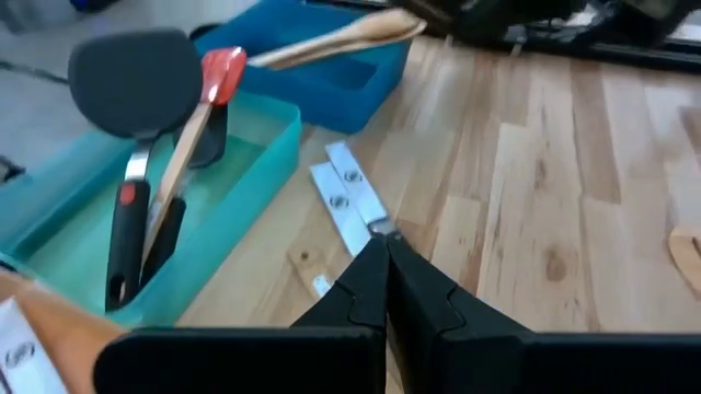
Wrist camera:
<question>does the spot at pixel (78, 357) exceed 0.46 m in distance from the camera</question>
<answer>no</answer>
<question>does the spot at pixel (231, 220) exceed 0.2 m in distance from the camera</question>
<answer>yes</answer>
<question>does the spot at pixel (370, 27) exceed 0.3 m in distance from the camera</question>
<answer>yes</answer>
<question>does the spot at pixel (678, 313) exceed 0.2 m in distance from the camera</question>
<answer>yes</answer>
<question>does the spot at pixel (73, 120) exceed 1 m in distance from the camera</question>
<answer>yes</answer>
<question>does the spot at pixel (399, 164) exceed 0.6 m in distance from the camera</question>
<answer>no</answer>
